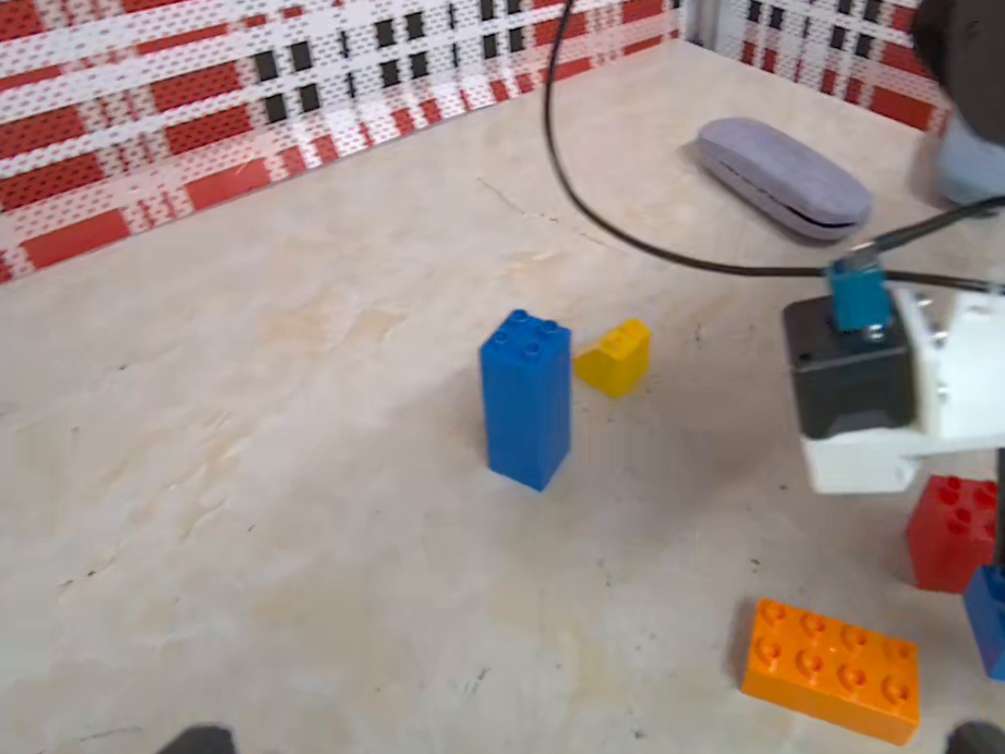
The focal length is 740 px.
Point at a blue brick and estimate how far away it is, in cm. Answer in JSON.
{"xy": [524, 361], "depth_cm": 32.3}
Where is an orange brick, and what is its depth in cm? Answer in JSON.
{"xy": [830, 669], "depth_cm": 28.5}
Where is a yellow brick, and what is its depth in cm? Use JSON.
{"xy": [612, 365], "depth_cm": 40.5}
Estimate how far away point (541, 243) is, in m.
0.529
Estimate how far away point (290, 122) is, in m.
0.625
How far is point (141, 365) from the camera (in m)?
0.428
